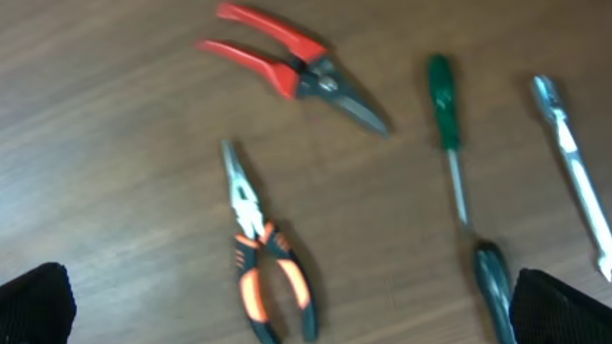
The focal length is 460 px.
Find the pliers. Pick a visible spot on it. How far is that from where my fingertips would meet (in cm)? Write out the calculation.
Where the fingertips would meet: at (289, 288), depth ~ 9.5 cm
Pliers: at (305, 76), depth ~ 36.2 cm
Forward = object depth - fingertip depth = 36.2 - 9.5 = 26.7 cm
Right of the fingertips ~ 1.2 cm
Down from the fingertips ~ -7.1 cm
Distance = sqrt(forward**2 + right**2 + down**2) = sqrt(26.7**2 + 1.2**2 + (-7.1)**2) = 27.7 cm
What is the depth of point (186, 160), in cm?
38.1
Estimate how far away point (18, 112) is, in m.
0.415
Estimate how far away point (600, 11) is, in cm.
34.4
